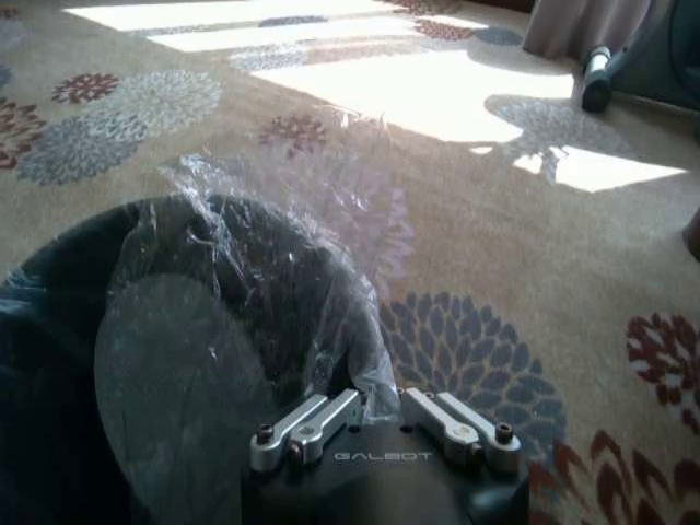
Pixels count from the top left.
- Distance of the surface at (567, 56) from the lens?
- 1584 millimeters.
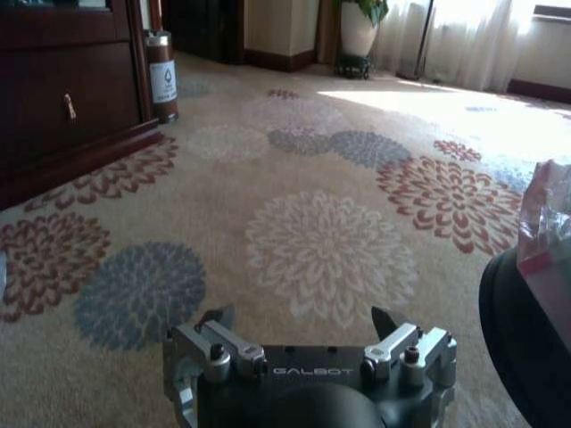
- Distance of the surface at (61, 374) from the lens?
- 450 millimeters.
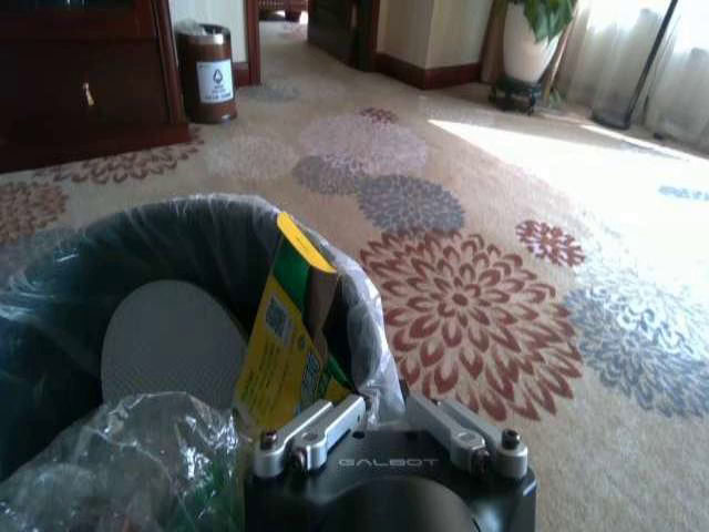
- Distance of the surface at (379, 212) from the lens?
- 1165 millimeters.
